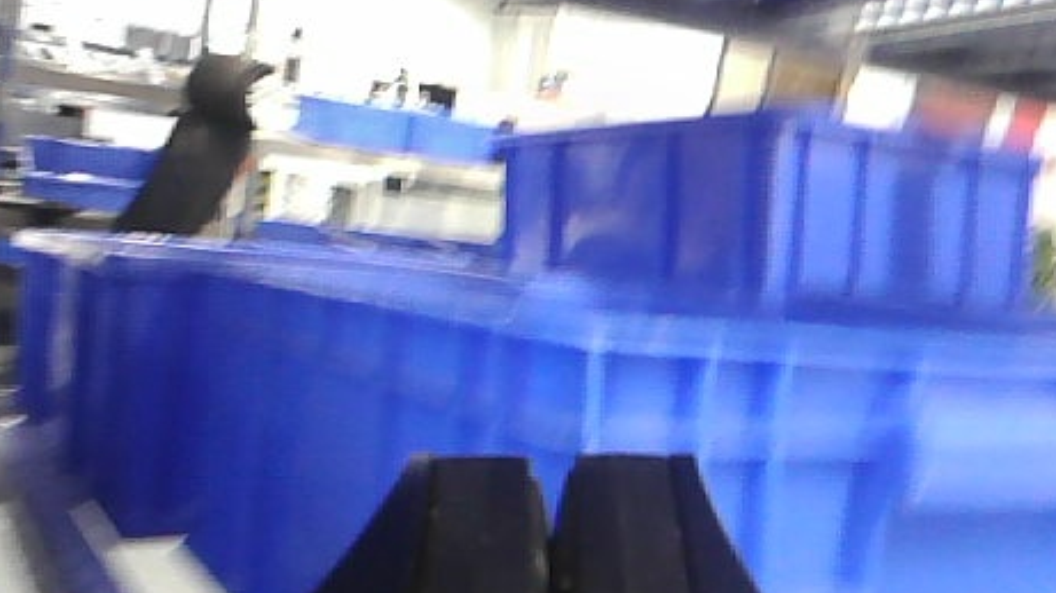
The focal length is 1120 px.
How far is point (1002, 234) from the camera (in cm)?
104.7
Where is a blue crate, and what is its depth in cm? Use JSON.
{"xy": [773, 209], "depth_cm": 90.5}
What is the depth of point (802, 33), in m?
1.26
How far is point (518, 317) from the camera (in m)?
0.33
